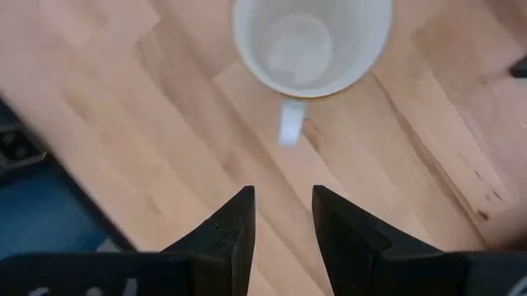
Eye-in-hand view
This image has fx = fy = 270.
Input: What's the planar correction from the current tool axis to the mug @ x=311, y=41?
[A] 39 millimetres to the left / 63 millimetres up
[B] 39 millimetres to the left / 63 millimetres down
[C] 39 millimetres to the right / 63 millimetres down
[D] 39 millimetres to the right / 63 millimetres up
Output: D
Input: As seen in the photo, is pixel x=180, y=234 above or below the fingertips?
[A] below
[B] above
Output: A
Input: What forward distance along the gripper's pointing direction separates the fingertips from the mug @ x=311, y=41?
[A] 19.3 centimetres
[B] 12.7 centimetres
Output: A
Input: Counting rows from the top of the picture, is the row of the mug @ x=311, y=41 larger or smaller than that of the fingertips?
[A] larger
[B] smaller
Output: B
